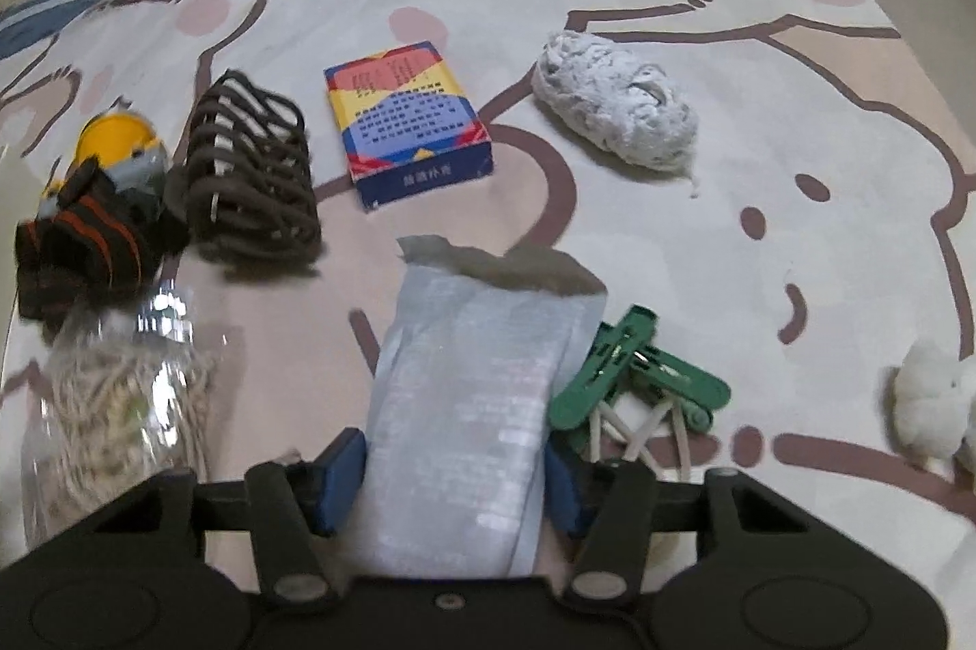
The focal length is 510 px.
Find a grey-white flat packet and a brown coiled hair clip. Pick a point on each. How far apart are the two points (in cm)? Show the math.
Grey-white flat packet: at (476, 388), depth ≈ 13.1 cm
Brown coiled hair clip: at (248, 175), depth ≈ 16.8 cm
Difference across the image ≈ 10.5 cm
Depth difference = 16.8 - 13.1 = 3.7 cm
Total distance = sqrt(difference across the image^2 + depth difference^2) = sqrt(10.5^2 + 3.7^2) = 11.1 cm
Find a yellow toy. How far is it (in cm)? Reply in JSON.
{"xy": [117, 149], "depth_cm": 20.9}
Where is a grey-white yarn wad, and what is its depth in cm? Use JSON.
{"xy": [614, 106], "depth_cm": 18.2}
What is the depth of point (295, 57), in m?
0.257
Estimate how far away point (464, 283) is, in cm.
14.8
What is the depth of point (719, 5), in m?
0.251
